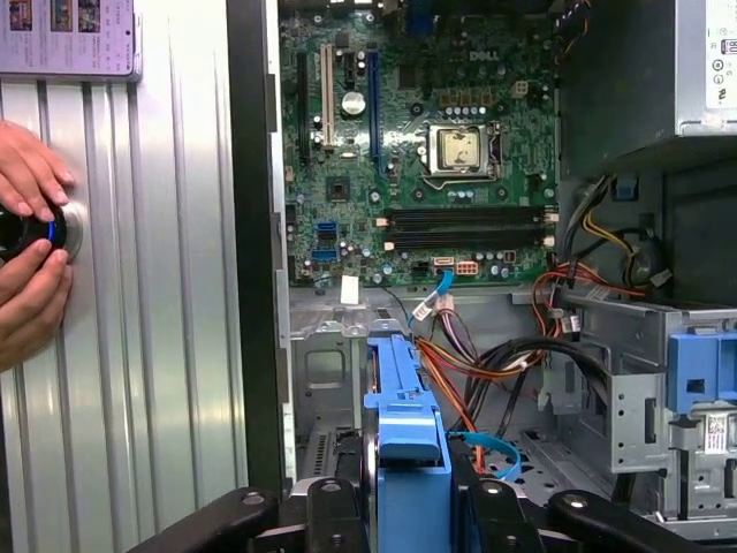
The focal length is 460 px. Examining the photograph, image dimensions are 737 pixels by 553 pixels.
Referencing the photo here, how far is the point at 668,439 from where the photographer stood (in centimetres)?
27.7

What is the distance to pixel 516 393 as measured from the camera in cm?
42.1

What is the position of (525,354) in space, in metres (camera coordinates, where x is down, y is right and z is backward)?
(0.061, 0.132, -0.383)

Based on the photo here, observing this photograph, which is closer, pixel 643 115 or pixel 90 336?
pixel 643 115

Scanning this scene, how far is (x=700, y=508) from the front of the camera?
284 millimetres

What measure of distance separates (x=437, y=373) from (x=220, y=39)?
351 mm

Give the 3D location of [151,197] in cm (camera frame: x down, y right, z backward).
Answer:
(-7.7, -19.8, -41.3)

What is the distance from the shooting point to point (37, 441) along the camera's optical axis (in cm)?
41.7

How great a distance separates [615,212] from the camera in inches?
16.69

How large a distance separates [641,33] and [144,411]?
498mm

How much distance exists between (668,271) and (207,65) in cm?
46.0

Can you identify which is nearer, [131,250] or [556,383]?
[556,383]

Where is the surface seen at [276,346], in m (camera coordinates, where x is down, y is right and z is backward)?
(0.036, -0.051, -0.254)

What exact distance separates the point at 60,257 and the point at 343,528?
1.314 ft

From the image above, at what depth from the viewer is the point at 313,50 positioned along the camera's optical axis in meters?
0.392

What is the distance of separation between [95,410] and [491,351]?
0.364m

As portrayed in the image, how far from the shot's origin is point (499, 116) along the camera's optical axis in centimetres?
40.4

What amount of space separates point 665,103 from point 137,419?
486 mm

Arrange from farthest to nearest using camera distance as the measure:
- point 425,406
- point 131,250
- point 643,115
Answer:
point 131,250, point 643,115, point 425,406

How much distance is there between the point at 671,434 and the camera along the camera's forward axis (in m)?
0.276

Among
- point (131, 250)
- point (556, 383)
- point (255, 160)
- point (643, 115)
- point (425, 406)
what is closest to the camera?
point (425, 406)

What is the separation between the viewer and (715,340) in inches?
10.38

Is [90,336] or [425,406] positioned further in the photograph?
[90,336]
